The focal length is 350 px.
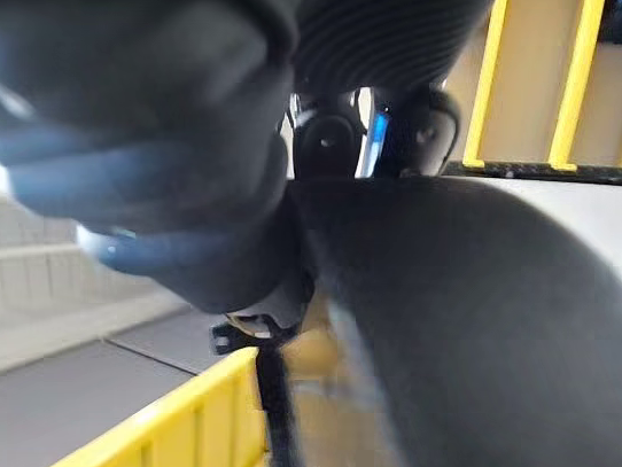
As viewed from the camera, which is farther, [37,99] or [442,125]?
[442,125]

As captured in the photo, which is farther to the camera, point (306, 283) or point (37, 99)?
point (306, 283)

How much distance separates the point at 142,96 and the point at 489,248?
66mm

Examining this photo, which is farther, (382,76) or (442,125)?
(442,125)

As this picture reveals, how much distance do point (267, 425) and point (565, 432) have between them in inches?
2.88

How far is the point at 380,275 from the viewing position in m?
0.07

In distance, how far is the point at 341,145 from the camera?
103mm

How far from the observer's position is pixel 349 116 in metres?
0.10

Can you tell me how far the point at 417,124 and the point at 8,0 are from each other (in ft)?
0.27

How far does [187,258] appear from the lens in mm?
68

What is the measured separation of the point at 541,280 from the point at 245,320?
68 millimetres

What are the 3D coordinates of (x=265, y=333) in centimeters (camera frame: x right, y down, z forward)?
(-1.3, 2.8, 9.4)

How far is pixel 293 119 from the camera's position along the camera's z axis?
0.331 feet

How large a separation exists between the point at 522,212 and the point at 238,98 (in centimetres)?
6.3

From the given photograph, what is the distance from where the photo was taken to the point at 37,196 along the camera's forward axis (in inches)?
2.04

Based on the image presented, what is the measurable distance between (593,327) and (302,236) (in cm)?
5.4

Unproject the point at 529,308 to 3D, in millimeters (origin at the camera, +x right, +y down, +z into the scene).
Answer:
(38, 13, 62)

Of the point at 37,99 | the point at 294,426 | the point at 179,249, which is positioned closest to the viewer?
the point at 37,99

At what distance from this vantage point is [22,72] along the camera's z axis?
0.04 metres

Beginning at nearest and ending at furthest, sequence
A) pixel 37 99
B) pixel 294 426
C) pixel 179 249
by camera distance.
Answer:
pixel 37 99
pixel 179 249
pixel 294 426

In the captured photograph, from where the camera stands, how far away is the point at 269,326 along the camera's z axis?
0.310ft

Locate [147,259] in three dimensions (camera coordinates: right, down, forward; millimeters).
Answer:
(-32, 5, 66)

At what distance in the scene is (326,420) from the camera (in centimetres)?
7.0
